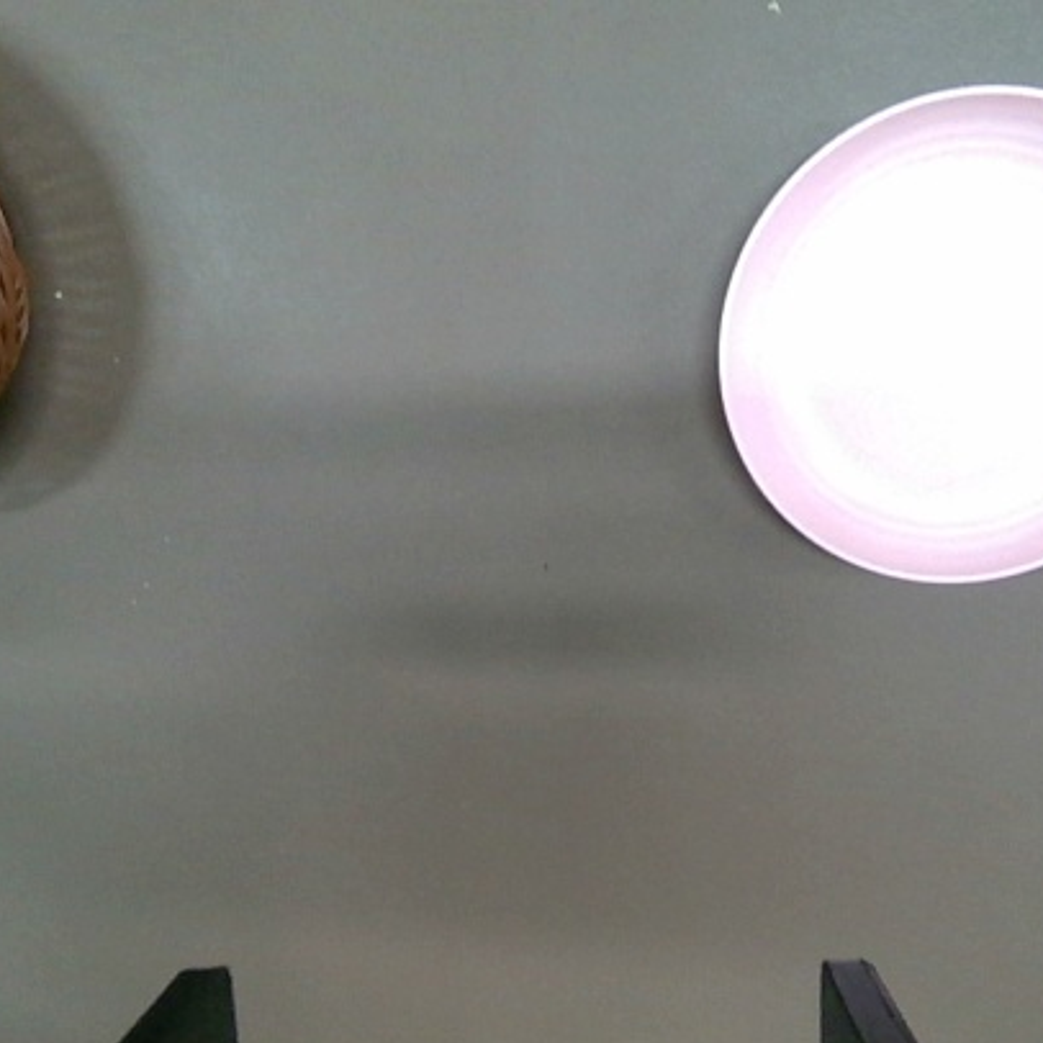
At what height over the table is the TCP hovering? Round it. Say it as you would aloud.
Thirty-three centimetres

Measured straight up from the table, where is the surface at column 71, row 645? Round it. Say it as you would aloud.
Zero centimetres

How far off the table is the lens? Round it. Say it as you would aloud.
Forty-six centimetres

